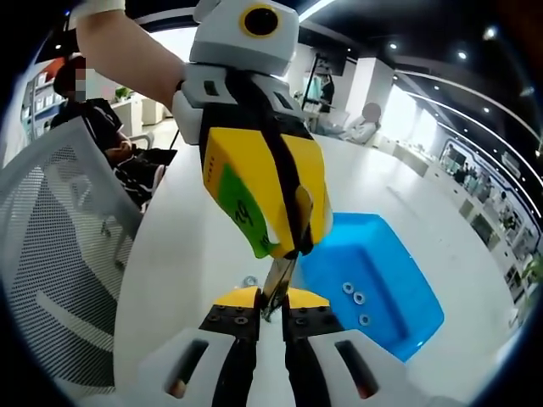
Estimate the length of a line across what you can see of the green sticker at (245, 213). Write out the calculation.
Actual size ≈ 3.2 cm
Edges: (220, 178), (271, 250)
Apparent size = √((271 − 220)² + (250 − 178)²) = 88 px
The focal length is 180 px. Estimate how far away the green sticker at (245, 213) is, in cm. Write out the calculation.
Depth = focal length × actual size ÷ apparent size = 180 × 3.2 ÷ 88 = 6.5 cm
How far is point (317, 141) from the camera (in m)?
0.682
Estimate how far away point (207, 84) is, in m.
0.075
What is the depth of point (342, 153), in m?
0.610
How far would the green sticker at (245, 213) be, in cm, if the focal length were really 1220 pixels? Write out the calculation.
Depth = focal length × actual size ÷ apparent size = 1220 × 3.2 ÷ 88 = 44.4 cm
